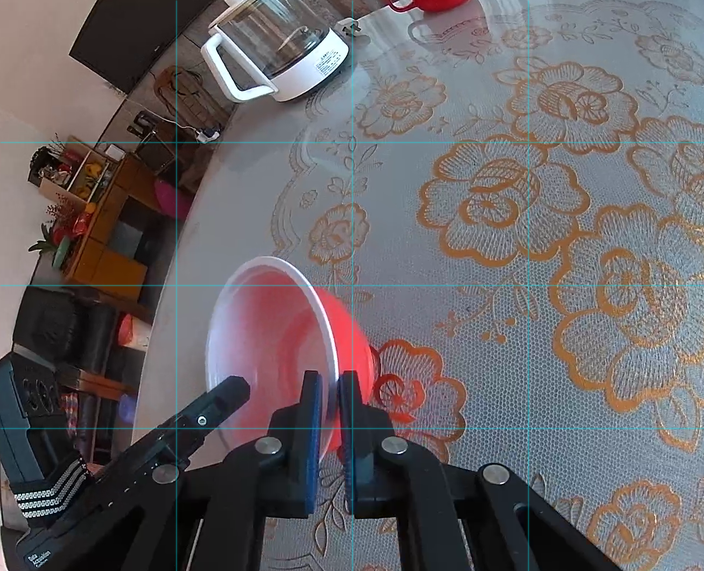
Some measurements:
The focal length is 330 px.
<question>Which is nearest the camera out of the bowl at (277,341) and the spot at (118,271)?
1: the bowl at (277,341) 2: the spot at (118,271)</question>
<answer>1</answer>
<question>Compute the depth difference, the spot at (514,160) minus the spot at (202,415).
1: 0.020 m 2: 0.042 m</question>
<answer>2</answer>
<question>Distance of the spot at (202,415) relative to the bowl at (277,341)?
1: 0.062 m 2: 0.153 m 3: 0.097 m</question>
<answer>1</answer>
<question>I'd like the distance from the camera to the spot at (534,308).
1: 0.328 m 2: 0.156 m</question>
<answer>2</answer>
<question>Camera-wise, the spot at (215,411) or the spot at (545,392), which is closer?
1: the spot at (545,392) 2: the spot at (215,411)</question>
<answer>1</answer>
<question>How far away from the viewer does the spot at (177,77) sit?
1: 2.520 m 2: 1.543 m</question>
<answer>2</answer>
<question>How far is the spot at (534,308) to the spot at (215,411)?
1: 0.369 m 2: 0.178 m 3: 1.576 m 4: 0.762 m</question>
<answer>2</answer>
